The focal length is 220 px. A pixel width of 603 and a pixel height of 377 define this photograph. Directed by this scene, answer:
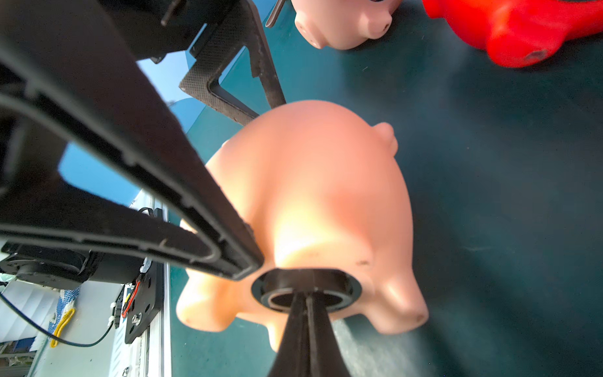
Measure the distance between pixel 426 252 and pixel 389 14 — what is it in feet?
0.622

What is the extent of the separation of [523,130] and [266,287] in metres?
0.150

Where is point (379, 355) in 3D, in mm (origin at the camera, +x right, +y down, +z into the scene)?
(41, 82, 119)

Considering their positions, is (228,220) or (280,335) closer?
(228,220)

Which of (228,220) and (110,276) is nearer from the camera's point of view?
(228,220)

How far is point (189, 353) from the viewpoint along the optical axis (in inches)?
8.33

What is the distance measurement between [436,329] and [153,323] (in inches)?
12.13

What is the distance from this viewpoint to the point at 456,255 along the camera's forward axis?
0.375 feet

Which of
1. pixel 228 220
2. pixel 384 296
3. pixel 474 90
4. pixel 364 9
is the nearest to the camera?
pixel 228 220

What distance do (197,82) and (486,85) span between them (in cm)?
19.0

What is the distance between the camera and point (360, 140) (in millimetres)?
97

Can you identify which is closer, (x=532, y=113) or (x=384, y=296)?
(x=384, y=296)

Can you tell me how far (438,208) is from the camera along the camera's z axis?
12.7 centimetres

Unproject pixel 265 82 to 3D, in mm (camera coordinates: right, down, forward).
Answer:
(-24, -67, 146)

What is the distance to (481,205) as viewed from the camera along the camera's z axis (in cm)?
11.5

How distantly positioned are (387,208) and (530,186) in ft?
0.258

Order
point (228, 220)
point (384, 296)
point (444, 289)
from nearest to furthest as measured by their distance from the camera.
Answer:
1. point (228, 220)
2. point (384, 296)
3. point (444, 289)

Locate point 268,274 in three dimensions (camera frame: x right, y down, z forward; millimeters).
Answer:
(-13, 32, 91)

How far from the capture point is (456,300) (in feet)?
0.353

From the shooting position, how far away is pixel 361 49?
8.97 inches

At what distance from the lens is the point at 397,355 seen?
4.48 inches

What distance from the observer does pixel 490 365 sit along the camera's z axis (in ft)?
0.307

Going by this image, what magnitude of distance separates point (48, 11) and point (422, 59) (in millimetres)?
209
